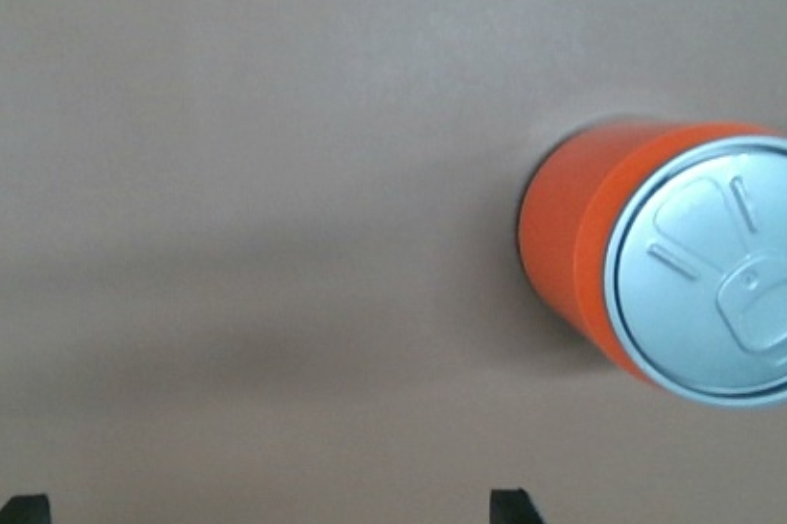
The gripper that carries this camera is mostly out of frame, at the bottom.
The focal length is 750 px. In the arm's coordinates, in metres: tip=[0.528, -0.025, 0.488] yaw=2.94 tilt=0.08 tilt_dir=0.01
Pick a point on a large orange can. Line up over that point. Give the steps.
Large orange can: at (715, 252)
Spot straight below the gripper: (346, 225)
Gap right in the picture: about 0.226 m
Gap up in the picture: about 0.006 m (measured in the arm's xy plane; from this camera angle, the point appears below the landing spot)
Picture right, in the arm's axes = (cos(yaw), sin(yaw)) = (cos(2.94), sin(2.94)) = (-0.980, 0.200)
Picture up, in the arm's axes = (-sin(yaw), cos(yaw)) = (-0.200, -0.980)
Move = gap right * picture right + gap up * picture up = 0.226 * (-0.980, 0.200) + 0.006 * (-0.200, -0.980) = (-0.223, 0.039) m
New position = tip + move = (0.528, -0.025) + (-0.223, 0.039) = (0.305, 0.014) m
Length of the move = sqrt((-0.223)^2 + 0.039^2) = 0.226 m
Lined up before the move (within 0.02 m)? 0.226 >= 0.02, so no
